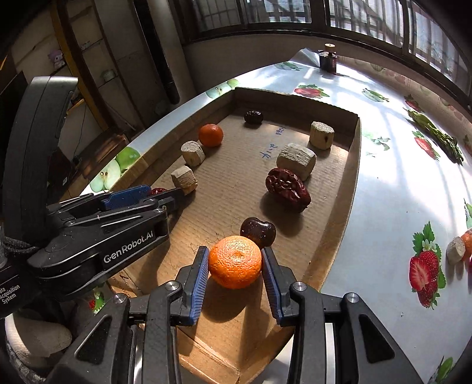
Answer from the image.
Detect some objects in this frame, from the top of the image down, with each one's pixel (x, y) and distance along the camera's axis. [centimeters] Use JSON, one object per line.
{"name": "dried red date", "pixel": [252, 117], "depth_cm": 23.2}
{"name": "beige chalky cube", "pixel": [321, 135], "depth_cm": 18.1}
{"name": "beige chalky cube", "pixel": [193, 154], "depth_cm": 19.5}
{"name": "beige chalky cube", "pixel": [299, 159], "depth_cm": 15.0}
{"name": "dried red date", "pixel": [283, 183], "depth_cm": 14.4}
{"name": "cardboard box tray", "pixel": [236, 334], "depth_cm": 10.7}

